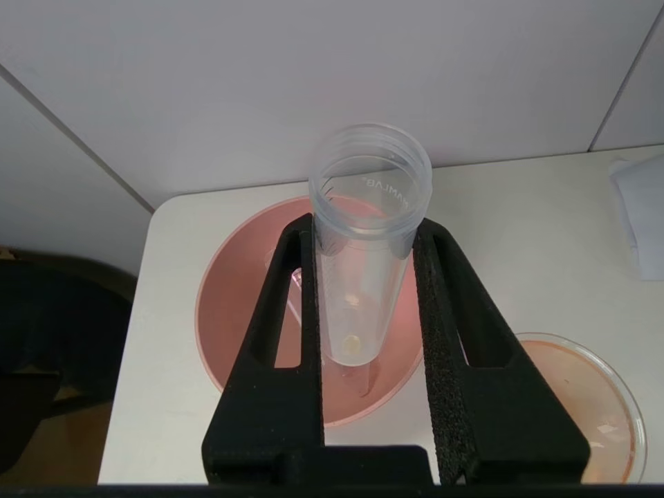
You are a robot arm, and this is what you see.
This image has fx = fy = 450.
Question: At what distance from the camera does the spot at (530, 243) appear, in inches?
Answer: 13.5

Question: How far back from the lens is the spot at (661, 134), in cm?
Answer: 34.8

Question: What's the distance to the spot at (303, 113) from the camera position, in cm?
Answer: 32.4

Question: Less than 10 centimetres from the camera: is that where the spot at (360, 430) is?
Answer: no

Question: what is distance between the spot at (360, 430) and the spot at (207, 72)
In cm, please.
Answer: 26.1

